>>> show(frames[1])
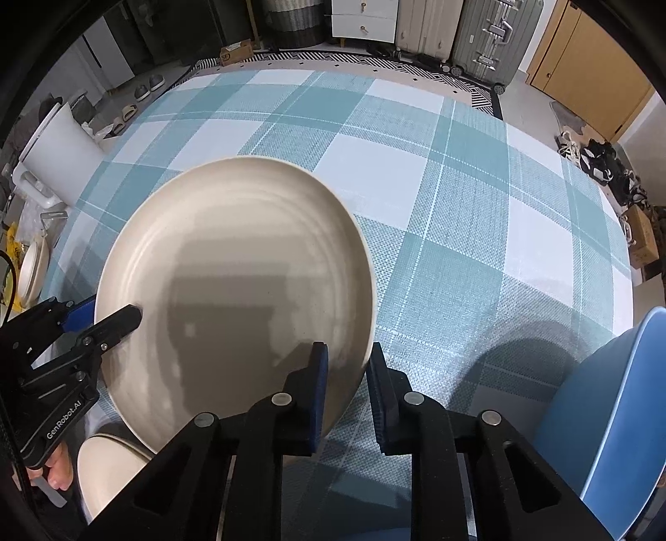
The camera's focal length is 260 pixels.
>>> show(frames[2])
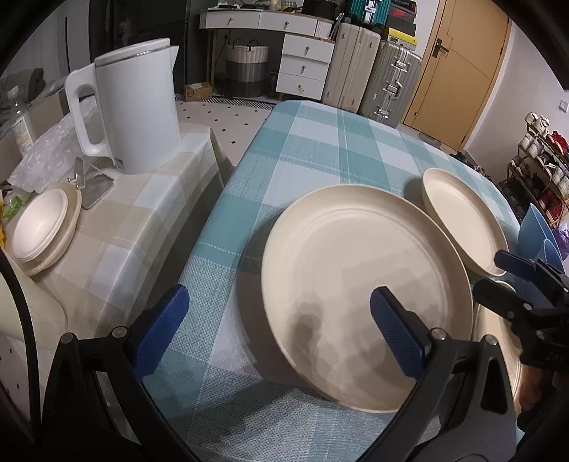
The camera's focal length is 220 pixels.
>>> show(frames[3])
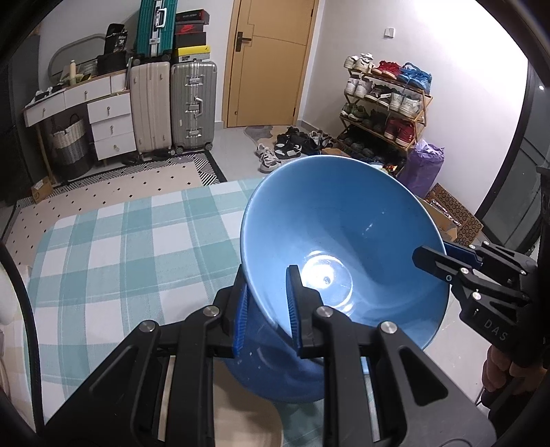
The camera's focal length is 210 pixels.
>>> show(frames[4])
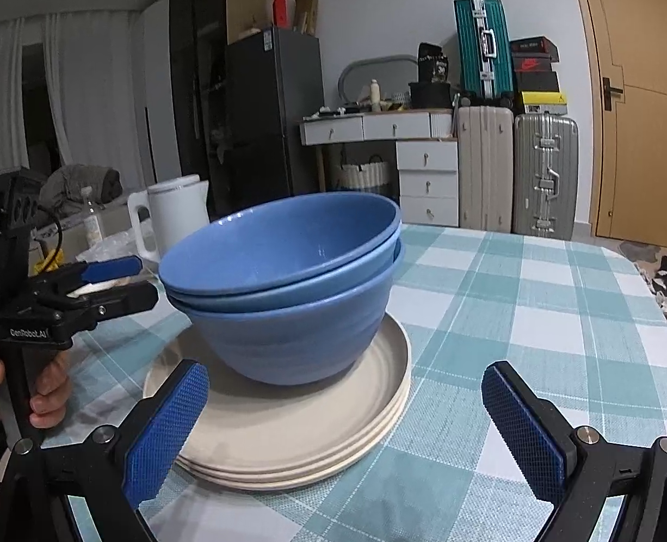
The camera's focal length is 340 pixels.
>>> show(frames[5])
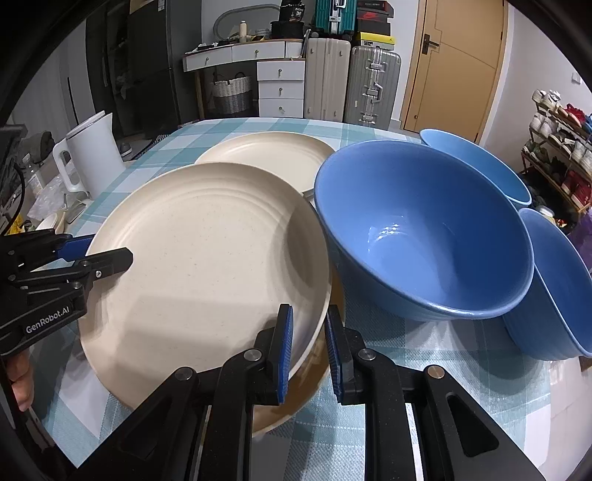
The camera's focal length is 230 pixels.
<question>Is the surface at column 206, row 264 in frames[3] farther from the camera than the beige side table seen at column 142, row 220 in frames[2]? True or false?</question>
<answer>True.</answer>
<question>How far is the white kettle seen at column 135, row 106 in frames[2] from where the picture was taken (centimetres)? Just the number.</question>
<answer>29</answer>
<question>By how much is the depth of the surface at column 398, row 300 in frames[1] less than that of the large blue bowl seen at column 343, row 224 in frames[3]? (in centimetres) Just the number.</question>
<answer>5</answer>
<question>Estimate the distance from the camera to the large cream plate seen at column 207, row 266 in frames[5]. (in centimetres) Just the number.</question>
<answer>17</answer>
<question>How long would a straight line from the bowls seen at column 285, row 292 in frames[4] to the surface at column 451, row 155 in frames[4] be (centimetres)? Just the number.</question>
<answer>191</answer>
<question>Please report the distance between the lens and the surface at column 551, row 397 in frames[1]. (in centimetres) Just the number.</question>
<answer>13</answer>
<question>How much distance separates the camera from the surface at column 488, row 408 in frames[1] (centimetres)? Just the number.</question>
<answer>14</answer>
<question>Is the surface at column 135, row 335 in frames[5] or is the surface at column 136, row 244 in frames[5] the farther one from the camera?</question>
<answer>surface at column 136, row 244 in frames[5]</answer>
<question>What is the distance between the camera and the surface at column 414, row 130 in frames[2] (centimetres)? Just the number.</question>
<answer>224</answer>
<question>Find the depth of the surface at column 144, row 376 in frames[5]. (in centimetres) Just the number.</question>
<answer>10</answer>
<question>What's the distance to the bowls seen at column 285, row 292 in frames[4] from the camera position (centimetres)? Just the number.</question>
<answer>16</answer>
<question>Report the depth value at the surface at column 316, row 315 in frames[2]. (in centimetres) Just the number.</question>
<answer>16</answer>
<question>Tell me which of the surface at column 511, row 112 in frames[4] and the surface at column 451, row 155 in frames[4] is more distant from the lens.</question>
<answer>surface at column 451, row 155 in frames[4]</answer>
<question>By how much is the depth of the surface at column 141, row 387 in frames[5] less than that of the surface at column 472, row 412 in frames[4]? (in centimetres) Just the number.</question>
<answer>13</answer>
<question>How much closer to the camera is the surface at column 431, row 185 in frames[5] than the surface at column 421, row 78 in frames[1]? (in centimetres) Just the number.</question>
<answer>77</answer>
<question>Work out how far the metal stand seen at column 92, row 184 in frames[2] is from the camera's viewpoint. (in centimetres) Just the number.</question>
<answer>33</answer>
